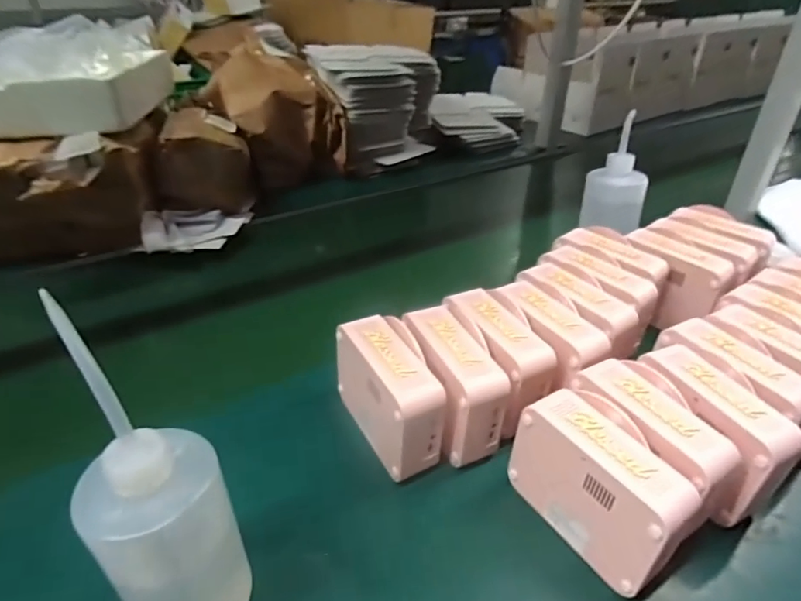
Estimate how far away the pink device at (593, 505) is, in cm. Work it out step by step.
Endpoints: (521, 415), (674, 550)
Physical size ≈ 15.8 cm
Size in the image = √((674 - 521)² + (550 - 415)²) = 204 px
Focal length ≈ 510 px
Distance = focal length · physical size / size in the image = 510 · 15.8 / 204 = 39.5 cm
